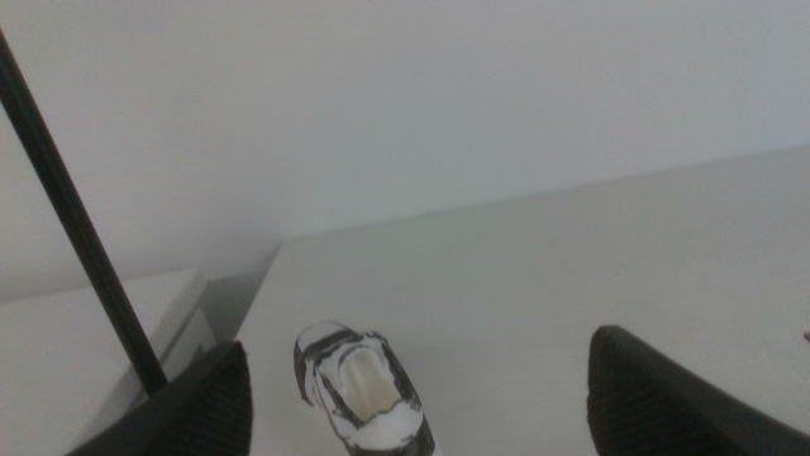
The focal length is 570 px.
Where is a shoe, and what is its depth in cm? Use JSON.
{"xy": [361, 399], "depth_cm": 29.9}
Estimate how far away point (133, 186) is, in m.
0.65
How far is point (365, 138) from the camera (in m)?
0.61
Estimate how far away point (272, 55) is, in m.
0.58
